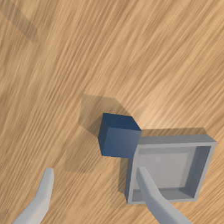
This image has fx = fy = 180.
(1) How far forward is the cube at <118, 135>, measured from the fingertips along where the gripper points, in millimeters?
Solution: 82 millimeters
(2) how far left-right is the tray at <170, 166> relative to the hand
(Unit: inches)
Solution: right by 5.4 inches
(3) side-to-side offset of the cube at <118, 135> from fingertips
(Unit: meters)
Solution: right by 0.035 meters
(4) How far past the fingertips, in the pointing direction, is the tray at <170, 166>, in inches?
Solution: 5.1 inches
